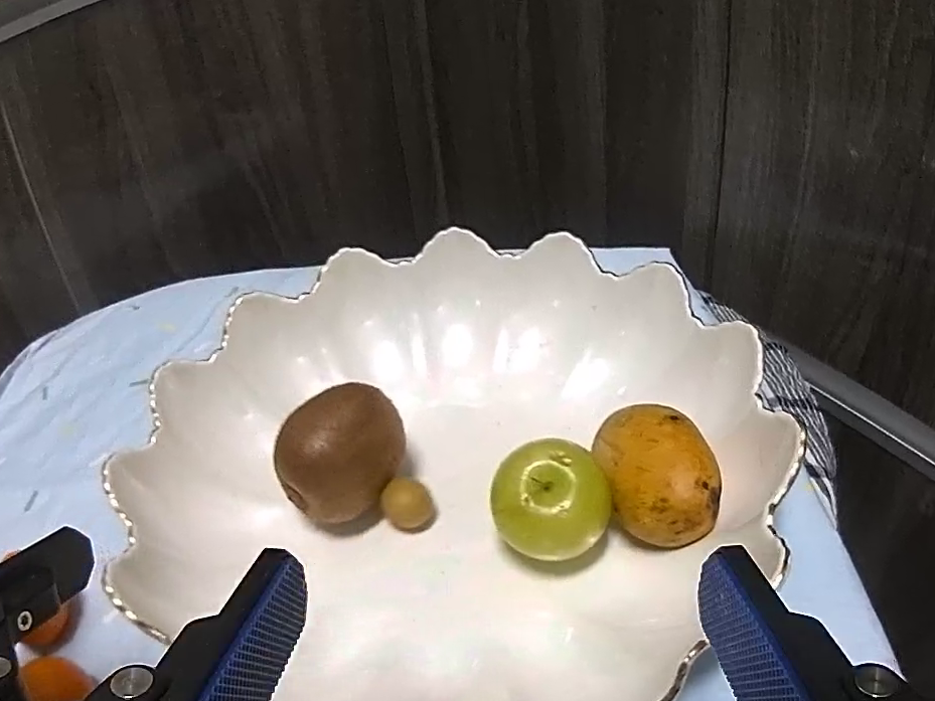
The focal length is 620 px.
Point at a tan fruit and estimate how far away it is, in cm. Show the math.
Location: (662, 473)
Opposite edges: (612, 493), (712, 453)
Size in the image = √((712 − 612)² + (493 − 453)²) = 108 px
Real size ≈ 4.3 cm
Distance from the camera = focal length × real size / size in the image = 620 × 4.3 / 108 = 24.7 cm
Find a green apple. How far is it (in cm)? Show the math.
Location: (551, 491)
Opposite edges: (530, 442), (569, 558)
Size in the image = √((569 − 530)² + (558 − 442)²) = 122 px
Real size ≈ 4.7 cm
Distance from the camera = focal length × real size / size in the image = 620 × 4.7 / 122 = 23.9 cm
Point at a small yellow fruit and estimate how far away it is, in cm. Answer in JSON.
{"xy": [405, 500], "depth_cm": 26.0}
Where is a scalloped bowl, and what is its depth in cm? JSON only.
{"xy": [444, 654], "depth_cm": 22.3}
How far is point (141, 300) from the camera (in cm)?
46.6
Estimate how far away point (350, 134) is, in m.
0.62
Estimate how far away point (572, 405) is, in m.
0.32
